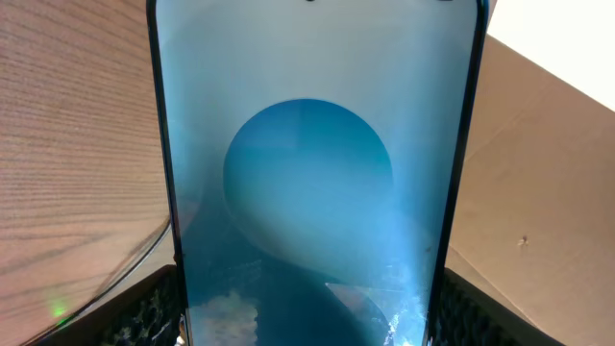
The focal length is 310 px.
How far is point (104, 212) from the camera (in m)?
0.237
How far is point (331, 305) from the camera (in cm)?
9.3
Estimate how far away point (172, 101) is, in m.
0.077
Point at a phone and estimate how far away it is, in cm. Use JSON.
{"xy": [314, 89], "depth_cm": 7.4}
